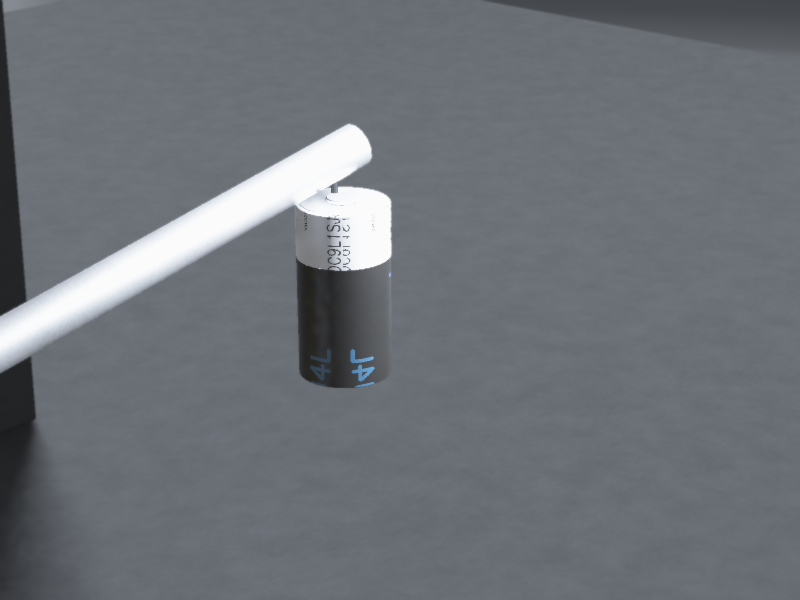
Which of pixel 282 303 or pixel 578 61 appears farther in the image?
pixel 578 61

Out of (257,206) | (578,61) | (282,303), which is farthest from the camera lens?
(578,61)

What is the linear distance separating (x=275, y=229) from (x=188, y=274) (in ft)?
1.028

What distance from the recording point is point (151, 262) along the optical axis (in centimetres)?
49.4

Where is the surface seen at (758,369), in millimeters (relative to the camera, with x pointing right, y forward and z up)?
(617, 3375, -120)

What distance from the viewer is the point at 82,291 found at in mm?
484

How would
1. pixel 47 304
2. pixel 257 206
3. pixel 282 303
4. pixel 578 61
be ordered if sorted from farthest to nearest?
pixel 578 61, pixel 282 303, pixel 257 206, pixel 47 304

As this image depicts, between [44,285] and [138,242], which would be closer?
[138,242]

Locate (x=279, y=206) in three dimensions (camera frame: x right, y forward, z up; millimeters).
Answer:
(-32, 516, 25)

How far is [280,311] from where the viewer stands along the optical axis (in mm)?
3654

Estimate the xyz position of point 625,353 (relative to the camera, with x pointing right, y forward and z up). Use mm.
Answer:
(396, 3448, -94)

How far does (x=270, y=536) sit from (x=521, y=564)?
1.200 ft

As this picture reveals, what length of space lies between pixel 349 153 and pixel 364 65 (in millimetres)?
4936

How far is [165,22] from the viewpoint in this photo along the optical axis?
19.526 ft

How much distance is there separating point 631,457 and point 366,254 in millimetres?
2563

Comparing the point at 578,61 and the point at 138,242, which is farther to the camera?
the point at 578,61

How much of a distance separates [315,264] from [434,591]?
217.0 cm

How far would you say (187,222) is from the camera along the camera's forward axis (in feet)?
1.649

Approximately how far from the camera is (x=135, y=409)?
3.237m

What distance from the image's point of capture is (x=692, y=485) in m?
2.956

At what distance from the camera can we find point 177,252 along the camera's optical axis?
49.8 centimetres

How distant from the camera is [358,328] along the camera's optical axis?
0.532 m

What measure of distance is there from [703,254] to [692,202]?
34.0cm
